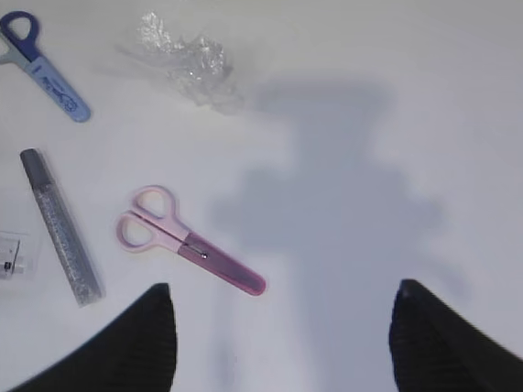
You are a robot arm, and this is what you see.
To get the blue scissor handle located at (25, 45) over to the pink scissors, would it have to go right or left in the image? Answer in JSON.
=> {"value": "right"}
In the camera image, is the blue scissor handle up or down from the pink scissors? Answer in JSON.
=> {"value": "up"}
